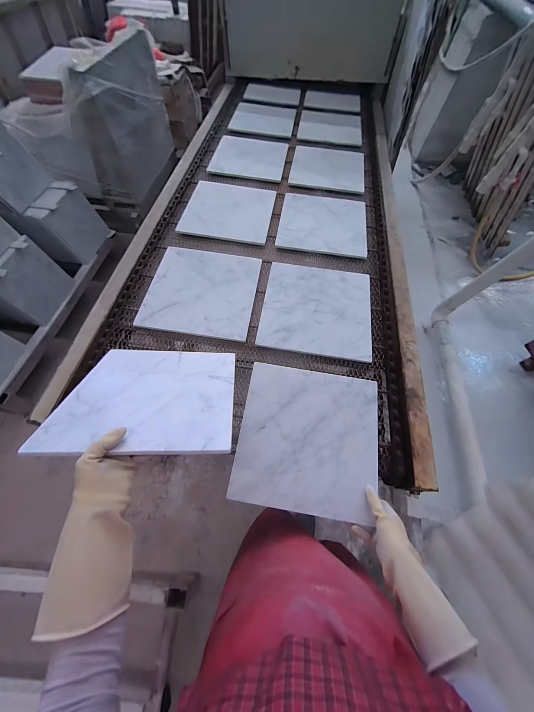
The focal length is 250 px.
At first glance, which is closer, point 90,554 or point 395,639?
point 395,639

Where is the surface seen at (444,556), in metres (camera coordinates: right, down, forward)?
(0.696, 0.785, 0.993)

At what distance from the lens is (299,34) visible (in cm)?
122.9

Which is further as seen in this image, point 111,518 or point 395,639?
point 111,518

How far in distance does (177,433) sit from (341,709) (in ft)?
1.092

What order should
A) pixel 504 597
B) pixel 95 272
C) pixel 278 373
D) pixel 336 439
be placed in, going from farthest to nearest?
pixel 95 272 > pixel 504 597 > pixel 278 373 > pixel 336 439

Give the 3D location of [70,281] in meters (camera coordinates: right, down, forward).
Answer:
(-1.117, -0.425, 1.442)

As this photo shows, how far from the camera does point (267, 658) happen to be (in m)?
0.231

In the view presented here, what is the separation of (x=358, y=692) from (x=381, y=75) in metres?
2.117

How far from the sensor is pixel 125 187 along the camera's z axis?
156.3cm

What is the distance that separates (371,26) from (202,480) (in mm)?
2257

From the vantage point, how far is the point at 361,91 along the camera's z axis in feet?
4.503

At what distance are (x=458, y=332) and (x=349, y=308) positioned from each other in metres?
1.394

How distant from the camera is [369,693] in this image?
192 mm

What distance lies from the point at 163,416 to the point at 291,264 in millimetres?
587

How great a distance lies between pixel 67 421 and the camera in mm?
419

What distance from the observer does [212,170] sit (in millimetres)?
1011

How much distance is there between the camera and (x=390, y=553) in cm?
41.8

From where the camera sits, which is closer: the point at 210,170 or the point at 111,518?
the point at 111,518

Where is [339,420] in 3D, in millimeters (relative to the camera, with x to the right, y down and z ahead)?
(163, 145, 572)

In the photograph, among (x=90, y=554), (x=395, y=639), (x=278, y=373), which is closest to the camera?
(x=395, y=639)

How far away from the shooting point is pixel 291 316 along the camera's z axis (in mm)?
700

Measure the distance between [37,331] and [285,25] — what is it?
190.5cm
